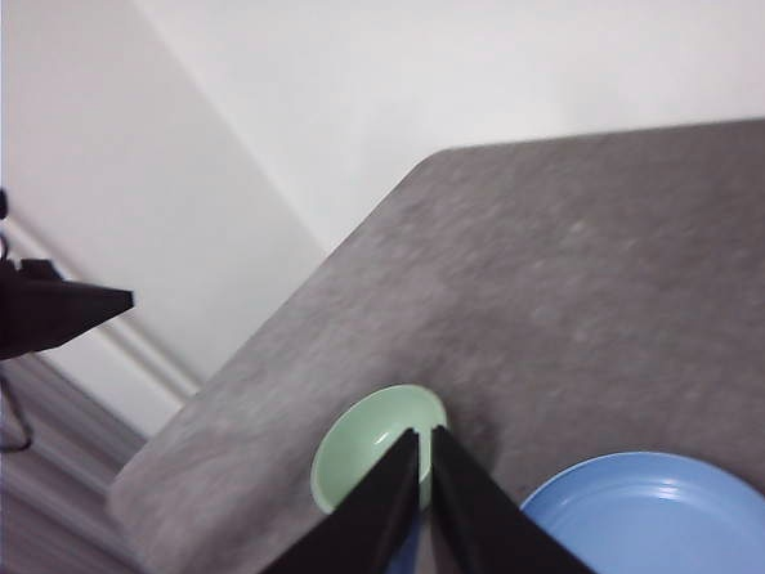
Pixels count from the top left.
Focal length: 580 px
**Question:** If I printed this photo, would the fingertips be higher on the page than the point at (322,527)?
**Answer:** yes

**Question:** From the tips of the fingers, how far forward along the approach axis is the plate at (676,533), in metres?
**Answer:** 0.205 m

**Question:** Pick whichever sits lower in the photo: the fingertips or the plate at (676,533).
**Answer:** the plate at (676,533)

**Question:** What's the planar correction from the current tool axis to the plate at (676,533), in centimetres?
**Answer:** 17.0 cm to the right / 21.1 cm down

